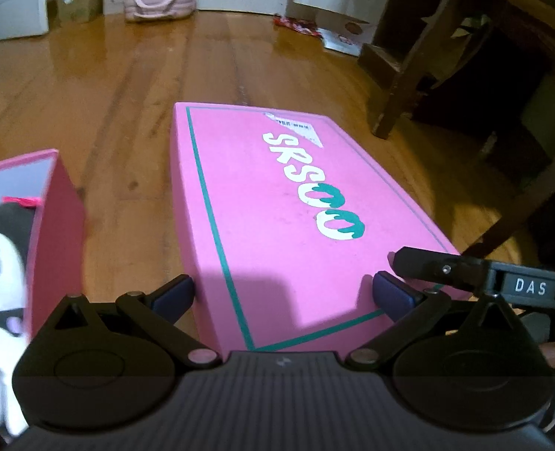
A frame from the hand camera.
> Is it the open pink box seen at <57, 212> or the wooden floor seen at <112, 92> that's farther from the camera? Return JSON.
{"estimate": "wooden floor"}
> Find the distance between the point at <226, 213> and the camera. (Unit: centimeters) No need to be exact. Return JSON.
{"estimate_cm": 17}
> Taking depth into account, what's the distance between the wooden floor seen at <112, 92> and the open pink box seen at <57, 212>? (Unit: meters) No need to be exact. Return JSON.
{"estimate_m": 0.39}
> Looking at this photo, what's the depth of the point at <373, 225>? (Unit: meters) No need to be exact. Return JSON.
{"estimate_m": 0.18}
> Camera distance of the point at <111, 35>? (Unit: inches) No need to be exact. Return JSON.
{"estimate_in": 25}
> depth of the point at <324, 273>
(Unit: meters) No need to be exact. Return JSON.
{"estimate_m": 0.15}
